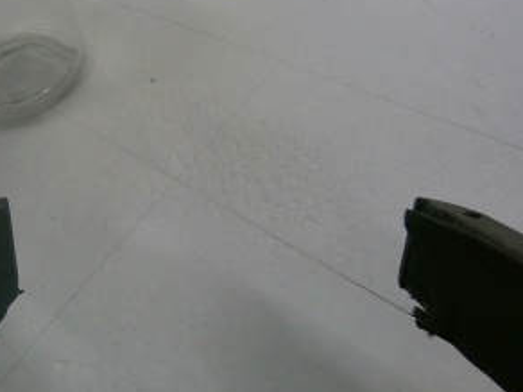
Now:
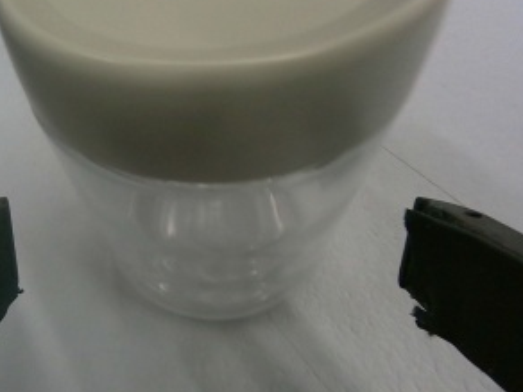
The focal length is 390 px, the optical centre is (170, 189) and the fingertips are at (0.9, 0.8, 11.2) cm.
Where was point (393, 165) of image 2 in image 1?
[146, 23]
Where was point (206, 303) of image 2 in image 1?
[25, 107]
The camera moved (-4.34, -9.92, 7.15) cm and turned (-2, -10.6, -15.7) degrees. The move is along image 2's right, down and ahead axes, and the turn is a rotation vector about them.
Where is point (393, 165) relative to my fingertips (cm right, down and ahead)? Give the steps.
Same point in image 1: (146, 23)
Lens distortion: small
Without the rotation = (146, 23) rotated by (2, 10.6, 15.7) degrees = (267, 14)
Disparity in y = 14 − 165 = -151 px
Pixels from centre = 14 − 189 = -175 px
Depth = (focal length × move down − pixels from centre × move ahead) ÷ disparity = (390 × (-9.92) − (-175) × 7.15) ÷ (-151) = (-3868.8 − (-1251.25)) ÷ (-151) = -2617.55 ÷ (-151) = 17.3 cm
Right of the camera = (x − centre x) × depth ÷ focal length = (393 − 170) × 17.3 ÷ 390 = 9.9 cm
Down from the camera = (y − centre y) × depth ÷ focal length = (165 − 189) × 17.3 ÷ 390 = -1.1 cm
Offset = (right, down, depth) − fingertips = (9.9, -1.1, 17.3) − (0.9, 0.8, 11.2) = (9.0, -1.9, 6.1) cm
Between the fingers? no
